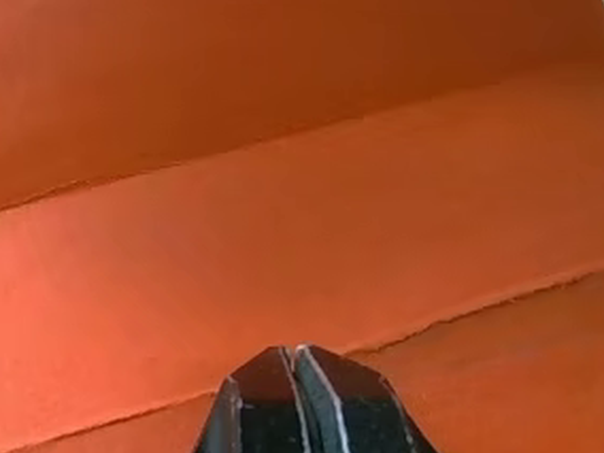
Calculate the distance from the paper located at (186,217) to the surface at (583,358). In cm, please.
About 5.7 cm.
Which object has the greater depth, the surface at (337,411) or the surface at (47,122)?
The surface at (47,122), I'd say.
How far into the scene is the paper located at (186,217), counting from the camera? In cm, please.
12.2 cm from the camera.
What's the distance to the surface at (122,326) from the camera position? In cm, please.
10.9 cm from the camera.
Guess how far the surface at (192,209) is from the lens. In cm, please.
That's 12.3 cm.
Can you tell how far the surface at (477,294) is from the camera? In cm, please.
The depth is 11.1 cm.
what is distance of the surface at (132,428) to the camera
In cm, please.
9.9 cm or so.
